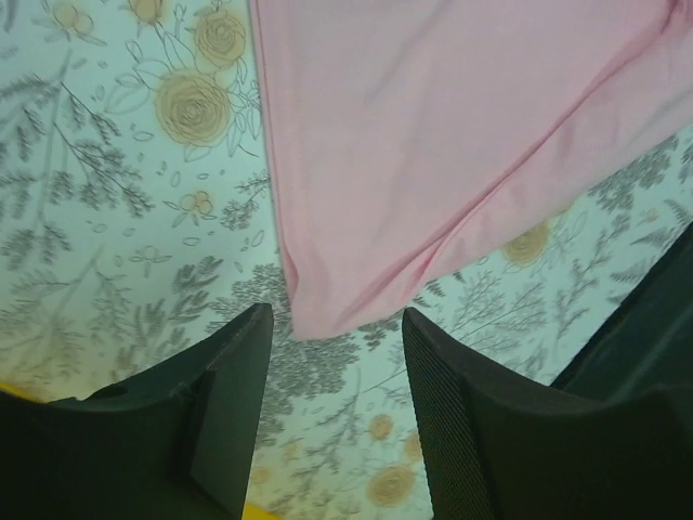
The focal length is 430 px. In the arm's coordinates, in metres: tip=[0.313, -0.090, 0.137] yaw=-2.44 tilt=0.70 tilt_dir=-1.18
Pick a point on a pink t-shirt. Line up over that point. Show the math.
Pink t-shirt: pixel (434, 127)
Where the gripper would land: (287, 252)
Gap right in the picture ≈ 0.095 m
Gap up in the picture ≈ 0.077 m
Picture right, in the arm's axes = (cos(yaw), sin(yaw)) = (cos(-2.44), sin(-2.44)) = (-0.764, -0.645)
Picture up, in the arm's axes = (-sin(yaw), cos(yaw)) = (0.645, -0.764)
Move = gap right × picture right + gap up × picture up = 0.095 × (-0.764, -0.645) + 0.077 × (0.645, -0.764) = (-0.023, -0.120) m
Target = tip + move = (0.313, -0.090) + (-0.023, -0.120) = (0.290, -0.210) m
Distance to move = √((-0.023)² + (-0.120)²) = 0.122 m
Lined up already (within 0.02 m)? 0.122 ≥ 0.02, so no
